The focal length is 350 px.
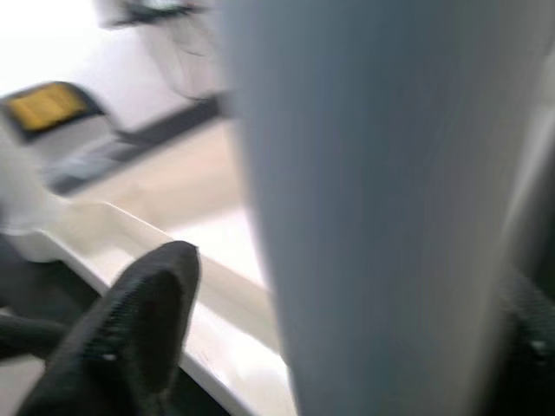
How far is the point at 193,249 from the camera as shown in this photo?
0.307 ft

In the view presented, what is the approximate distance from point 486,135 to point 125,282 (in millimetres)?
69

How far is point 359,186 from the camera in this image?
5.0cm

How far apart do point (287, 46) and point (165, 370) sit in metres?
0.07

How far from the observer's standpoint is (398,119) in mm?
45

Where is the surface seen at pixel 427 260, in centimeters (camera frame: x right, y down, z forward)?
(2.3, 0.9, 5.4)

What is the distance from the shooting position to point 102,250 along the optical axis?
289 millimetres

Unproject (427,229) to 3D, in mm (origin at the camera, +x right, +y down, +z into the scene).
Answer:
(22, 4, 52)

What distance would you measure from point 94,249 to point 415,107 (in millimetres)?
307

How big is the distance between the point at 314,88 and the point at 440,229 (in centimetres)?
2.8

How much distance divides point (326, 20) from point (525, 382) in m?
0.07

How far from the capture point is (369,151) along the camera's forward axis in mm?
47

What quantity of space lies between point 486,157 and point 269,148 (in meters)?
0.03

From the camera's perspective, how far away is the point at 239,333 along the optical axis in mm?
195

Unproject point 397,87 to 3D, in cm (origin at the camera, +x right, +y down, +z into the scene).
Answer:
(1.5, -1.5, 4.4)

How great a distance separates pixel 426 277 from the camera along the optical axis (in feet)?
0.18

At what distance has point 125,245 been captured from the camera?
11.21 inches

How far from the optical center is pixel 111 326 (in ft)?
0.20
